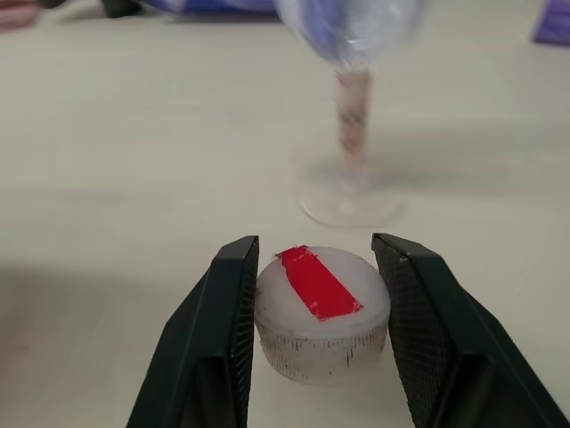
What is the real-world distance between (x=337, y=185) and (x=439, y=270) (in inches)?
6.05

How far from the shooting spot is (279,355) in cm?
8.3

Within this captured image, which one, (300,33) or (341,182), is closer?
(300,33)

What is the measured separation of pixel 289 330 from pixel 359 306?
17 millimetres

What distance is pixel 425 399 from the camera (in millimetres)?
68

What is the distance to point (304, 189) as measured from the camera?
22.5 cm

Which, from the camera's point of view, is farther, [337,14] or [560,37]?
[560,37]

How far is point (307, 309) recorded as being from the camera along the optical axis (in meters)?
0.080

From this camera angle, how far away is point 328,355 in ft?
0.254

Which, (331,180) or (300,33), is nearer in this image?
(300,33)

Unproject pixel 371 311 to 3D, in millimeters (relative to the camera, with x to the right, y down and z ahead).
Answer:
(21, 22, 79)

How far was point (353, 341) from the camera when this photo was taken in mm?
76

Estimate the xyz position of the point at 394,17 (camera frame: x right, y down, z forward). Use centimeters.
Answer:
(4.7, -8.1, 14.1)

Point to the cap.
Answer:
[321, 312]

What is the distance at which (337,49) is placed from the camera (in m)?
0.154

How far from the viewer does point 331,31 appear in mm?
149

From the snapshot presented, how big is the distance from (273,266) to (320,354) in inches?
1.00

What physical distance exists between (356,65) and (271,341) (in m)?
0.131
